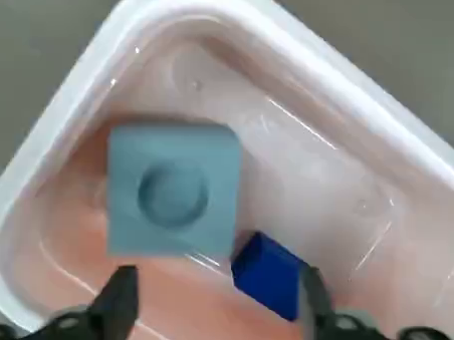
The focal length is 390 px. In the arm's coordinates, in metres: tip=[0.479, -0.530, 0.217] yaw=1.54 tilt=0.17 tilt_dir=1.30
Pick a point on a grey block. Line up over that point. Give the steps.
Grey block: at (174, 191)
Spot straight below the gripper: (201, 185)
Error right in the picture ≈ -0.022 m
Error up in the picture ≈ -0.005 m
Picture right, in the arm's axes = (cos(yaw), sin(yaw)) = (cos(1.54), sin(1.54)) = (0.031, 1.000)
Picture up, in the arm's axes = (-sin(yaw), cos(yaw)) = (-1.000, 0.031)
Move = error right × picture right + error up × picture up = -0.022 × (0.031, 1.000) + (-0.005) × (-1.000, 0.031) = (0.004, -0.022) m
Goal = tip + move = (0.479, -0.530) + (0.004, -0.022) = (0.483, -0.552) m
Distance to move = √(0.004² + (-0.022)²) = 0.022 m
Lined up before moving (within 0.02 m)? 0.022 ≥ 0.02, so no
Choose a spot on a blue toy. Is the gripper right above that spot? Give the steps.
Blue toy: at (269, 275)
Spot straight below the gripper: (201, 185)
Error right in the picture ≈ 0.062 m
Error up in the picture ≈ -0.094 m
Picture right, in the arm's axes = (cos(yaw), sin(yaw)) = (cos(1.54), sin(1.54)) = (0.031, 1.000)
Picture up, in the arm's axes = (-sin(yaw), cos(yaw)) = (-1.000, 0.031)
Move = error right × picture right + error up × picture up = 0.062 × (0.031, 1.000) + (-0.094) × (-1.000, 0.031) = (0.096, 0.059) m
Goal = tip + move = (0.479, -0.530) + (0.096, 0.059) = (0.575, -0.471) m
Distance to move = √(0.096² + 0.059²) = 0.113 m
Lined up (within 0.02 m)? 0.113 ≥ 0.02, so no
